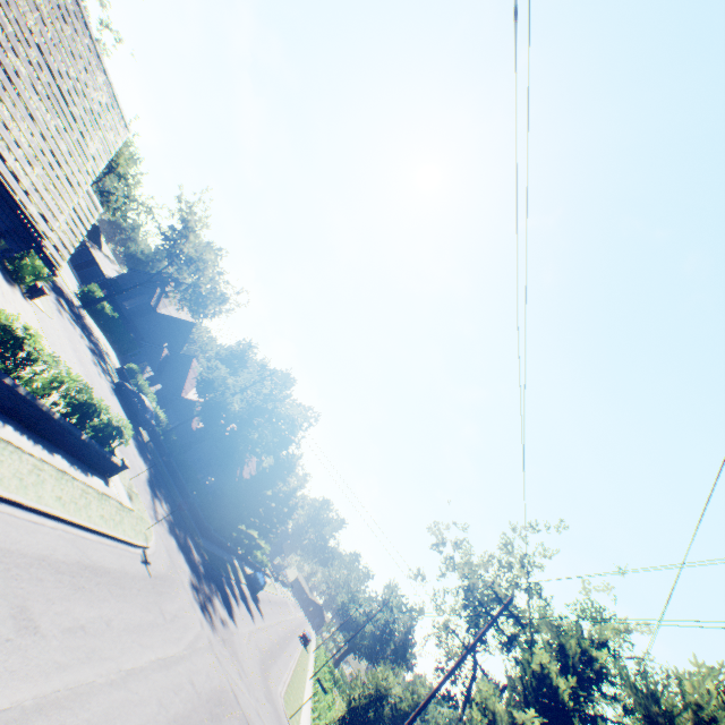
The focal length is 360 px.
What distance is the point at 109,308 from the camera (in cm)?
4516

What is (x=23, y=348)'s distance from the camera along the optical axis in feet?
35.6

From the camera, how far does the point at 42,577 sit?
27.4 ft

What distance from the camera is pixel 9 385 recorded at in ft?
34.0

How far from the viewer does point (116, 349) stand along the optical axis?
4828 cm

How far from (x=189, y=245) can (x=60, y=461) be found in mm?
40940

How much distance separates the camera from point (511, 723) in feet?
38.5

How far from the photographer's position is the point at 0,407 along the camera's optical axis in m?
10.7

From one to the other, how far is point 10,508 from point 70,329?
24.2 meters

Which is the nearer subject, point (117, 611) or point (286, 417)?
point (117, 611)

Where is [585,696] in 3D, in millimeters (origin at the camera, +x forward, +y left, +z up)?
(11891, -7302, -10943)

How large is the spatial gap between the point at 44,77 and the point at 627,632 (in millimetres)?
38134

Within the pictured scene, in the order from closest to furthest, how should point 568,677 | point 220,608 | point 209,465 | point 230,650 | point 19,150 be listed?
point 19,150 → point 568,677 → point 230,650 → point 220,608 → point 209,465

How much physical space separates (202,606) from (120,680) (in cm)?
1112

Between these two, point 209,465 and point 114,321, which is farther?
point 114,321

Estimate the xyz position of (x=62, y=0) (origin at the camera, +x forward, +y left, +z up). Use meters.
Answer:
(10.93, 9.03, 10.91)

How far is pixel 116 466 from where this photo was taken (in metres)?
16.1

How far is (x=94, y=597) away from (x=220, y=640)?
448 inches

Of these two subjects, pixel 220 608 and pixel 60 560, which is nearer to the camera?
pixel 60 560

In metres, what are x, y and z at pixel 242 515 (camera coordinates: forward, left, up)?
(32.72, 10.79, -13.85)

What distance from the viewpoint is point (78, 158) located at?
12.0 metres

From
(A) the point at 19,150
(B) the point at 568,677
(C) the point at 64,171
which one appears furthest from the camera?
(B) the point at 568,677

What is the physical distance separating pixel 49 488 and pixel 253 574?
3456cm
